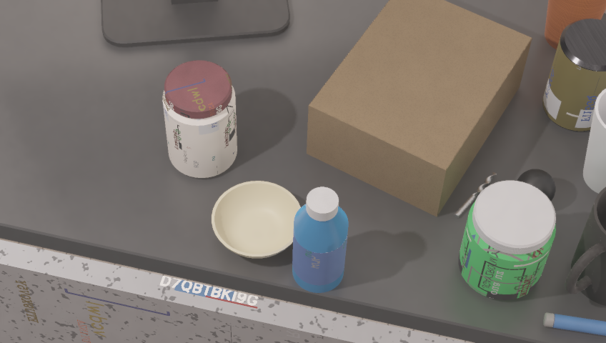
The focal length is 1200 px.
Prompt: how far away is the spot at x=504, y=252 from the camera in this shot
Response: 1.14 m

Prompt: Please give distance of the jar near x=507, y=240 from the box near x=416, y=99.
Response: 0.20 m

Prompt: How far from the camera would you say the spot at x=271, y=209 is?
Response: 1.25 m

Prompt: Is the box near x=416, y=99 less than 2 m out from the lens? Answer yes or no.
Response: yes

Prompt: How far away does the mug near x=591, y=256 sit from the point where this was shot?
Response: 1.13 m

Prompt: How far off is the spot at x=504, y=252 from the mug near x=591, y=256?
Response: 0.08 m

Prompt: how far away is the jar near x=507, y=240 from the camera in this shot
Response: 1.13 m

